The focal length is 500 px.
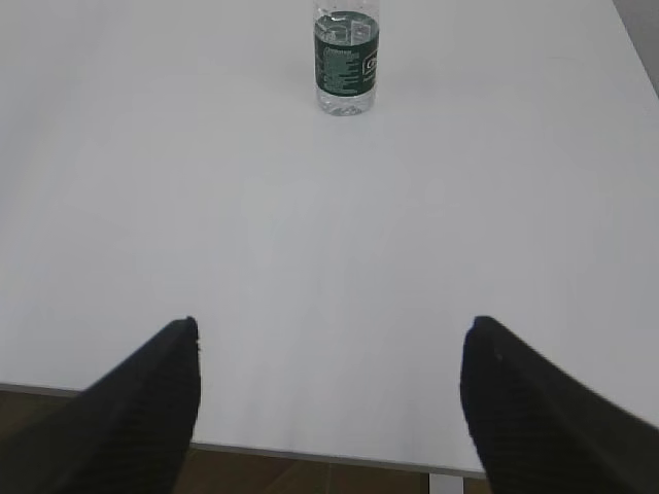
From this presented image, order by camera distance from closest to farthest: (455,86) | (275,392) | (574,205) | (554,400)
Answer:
(554,400), (275,392), (574,205), (455,86)

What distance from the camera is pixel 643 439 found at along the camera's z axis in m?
0.07

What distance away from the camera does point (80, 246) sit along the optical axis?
0.41 metres

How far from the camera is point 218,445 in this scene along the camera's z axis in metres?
0.32

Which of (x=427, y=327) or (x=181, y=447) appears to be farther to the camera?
(x=427, y=327)

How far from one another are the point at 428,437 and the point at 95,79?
1.585 feet

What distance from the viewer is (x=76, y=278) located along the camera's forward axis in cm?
39.1

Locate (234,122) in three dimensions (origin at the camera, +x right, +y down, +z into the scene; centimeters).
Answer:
(-9.7, -10.6, 50.4)

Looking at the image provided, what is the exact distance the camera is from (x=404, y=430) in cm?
31.8

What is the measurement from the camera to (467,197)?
17.39 inches

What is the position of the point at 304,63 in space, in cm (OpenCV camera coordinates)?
(-3.1, -18.4, 56.1)

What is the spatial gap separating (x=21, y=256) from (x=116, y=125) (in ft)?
0.53

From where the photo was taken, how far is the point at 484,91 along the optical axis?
1.739 ft

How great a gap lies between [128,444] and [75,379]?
0.30 meters

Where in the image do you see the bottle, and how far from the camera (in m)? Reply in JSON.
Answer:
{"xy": [347, 57], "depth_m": 0.451}

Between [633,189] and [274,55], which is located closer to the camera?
[633,189]

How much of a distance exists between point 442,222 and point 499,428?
0.34 m

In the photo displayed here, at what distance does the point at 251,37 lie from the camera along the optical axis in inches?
23.27
